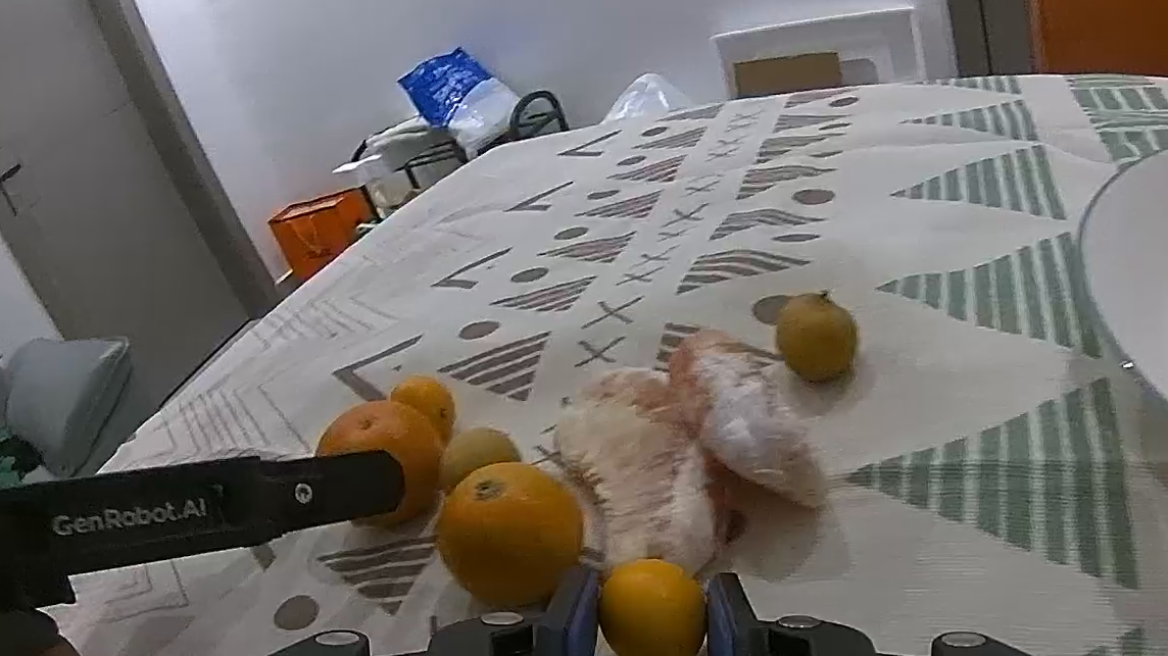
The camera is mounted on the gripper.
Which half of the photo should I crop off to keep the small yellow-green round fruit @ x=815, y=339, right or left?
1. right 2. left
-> 2. left
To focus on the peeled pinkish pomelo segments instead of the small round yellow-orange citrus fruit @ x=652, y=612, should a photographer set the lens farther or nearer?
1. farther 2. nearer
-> 1. farther
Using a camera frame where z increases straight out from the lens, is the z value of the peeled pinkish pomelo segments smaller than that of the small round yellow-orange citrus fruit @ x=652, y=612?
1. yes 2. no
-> 2. no
